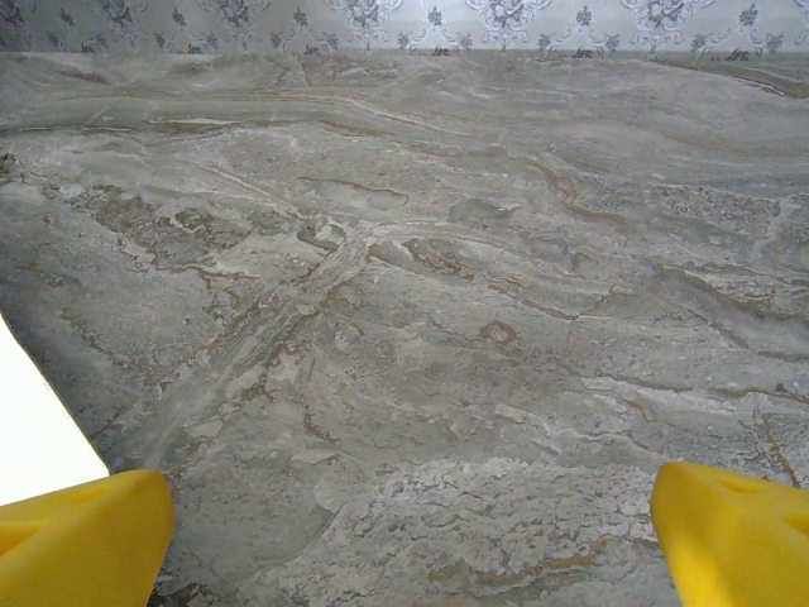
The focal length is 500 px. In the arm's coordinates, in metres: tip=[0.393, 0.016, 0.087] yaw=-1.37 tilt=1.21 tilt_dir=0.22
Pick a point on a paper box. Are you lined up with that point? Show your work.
Paper box: at (32, 436)
Going straight down, the gripper lands at: (425, 589)
Offset right in the image ≈ -0.141 m
Offset up in the image ≈ 0.050 m
Image right, in the arm's axes = (cos(yaw), sin(yaw)) = (cos(-1.37), sin(-1.37)) = (0.199, -0.980)
Image up, in the arm's axes = (-sin(yaw), cos(yaw)) = (0.980, 0.199)
Move = offset right × image right + offset up × image up = -0.141 × (0.199, -0.980) + 0.050 × (0.980, 0.199) = (0.021, 0.148) m
Goal = tip + move = (0.393, 0.016) + (0.021, 0.148) = (0.414, 0.164) m
Length of the move = √(0.021² + 0.148²) = 0.149 m
Lined up (within 0.02 m)? 0.149 ≥ 0.02, so no
